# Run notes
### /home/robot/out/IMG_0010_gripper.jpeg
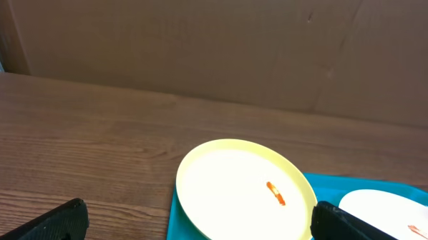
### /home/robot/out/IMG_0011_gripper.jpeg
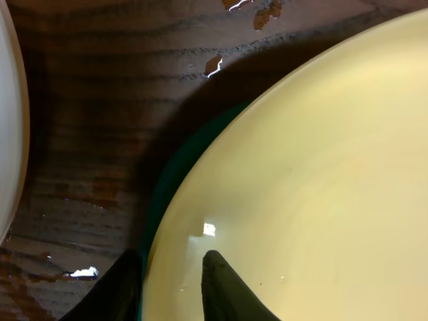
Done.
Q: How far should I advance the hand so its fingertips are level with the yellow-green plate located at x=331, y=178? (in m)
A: 0.019 meters.
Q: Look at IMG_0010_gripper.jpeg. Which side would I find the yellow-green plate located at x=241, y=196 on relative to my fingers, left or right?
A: Right.
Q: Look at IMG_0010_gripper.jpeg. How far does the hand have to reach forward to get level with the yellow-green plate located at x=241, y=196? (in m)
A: 0.176 meters.
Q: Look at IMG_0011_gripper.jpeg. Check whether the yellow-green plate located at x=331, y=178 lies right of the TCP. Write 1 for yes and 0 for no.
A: 1
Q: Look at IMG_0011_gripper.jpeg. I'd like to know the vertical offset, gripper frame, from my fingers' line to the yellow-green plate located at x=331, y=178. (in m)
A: Up: 0.021 meters.
